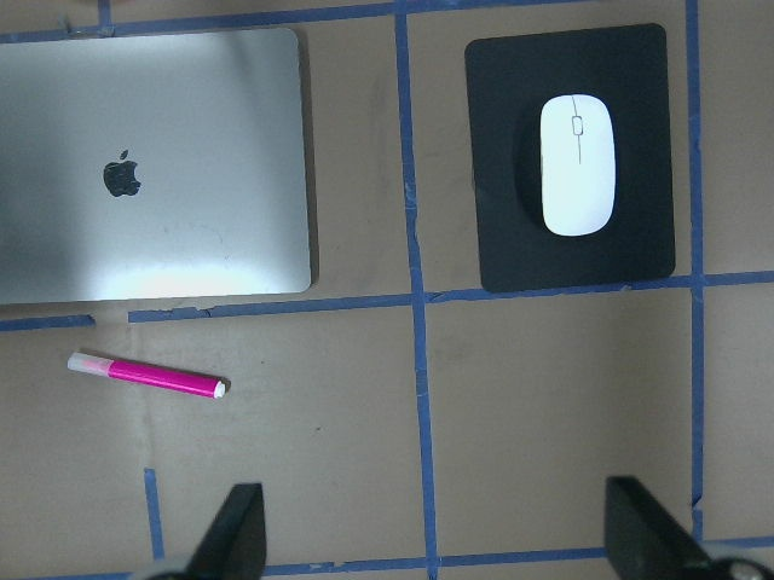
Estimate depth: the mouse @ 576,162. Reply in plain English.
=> Looks like 17.6 inches.
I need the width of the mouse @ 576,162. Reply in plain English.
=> It measures about 2.3 inches.
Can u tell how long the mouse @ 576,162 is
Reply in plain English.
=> About 4.4 inches, I think.
